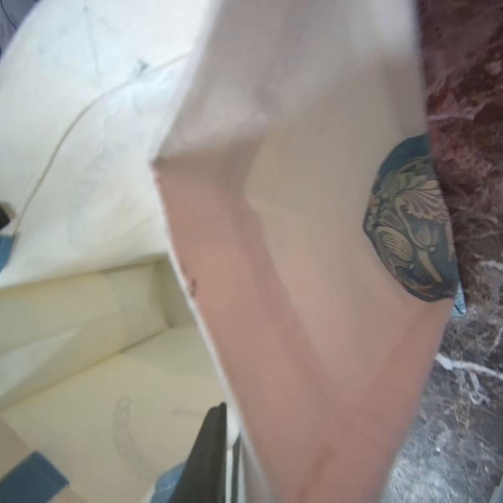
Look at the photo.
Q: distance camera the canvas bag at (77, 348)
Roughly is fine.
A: The distance between the camera and the canvas bag at (77, 348) comes out to 25 cm.
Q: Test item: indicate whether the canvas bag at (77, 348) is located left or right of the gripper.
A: With the gripper as reference, the canvas bag at (77, 348) sits to the left.
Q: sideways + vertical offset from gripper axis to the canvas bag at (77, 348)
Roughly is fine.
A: Aligning the claw with the canvas bag at (77, 348) in the gripper's frame takes 14 cm left and 9 cm down.
